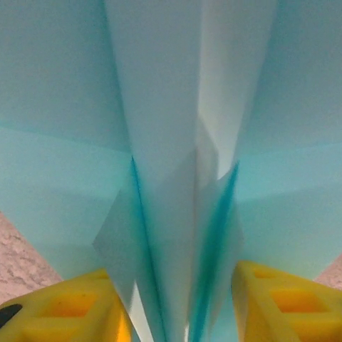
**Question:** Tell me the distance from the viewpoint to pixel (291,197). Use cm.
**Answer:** Roughly 7.7 centimeters

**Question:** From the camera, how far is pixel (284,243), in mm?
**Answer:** Roughly 80 millimeters

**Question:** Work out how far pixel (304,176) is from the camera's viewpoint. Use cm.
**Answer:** Roughly 7.7 centimeters

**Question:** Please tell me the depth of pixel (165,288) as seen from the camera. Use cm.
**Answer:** Roughly 8.0 centimeters

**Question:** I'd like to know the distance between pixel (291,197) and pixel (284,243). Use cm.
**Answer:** Roughly 1.4 centimeters

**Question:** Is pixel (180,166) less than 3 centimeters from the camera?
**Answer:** No

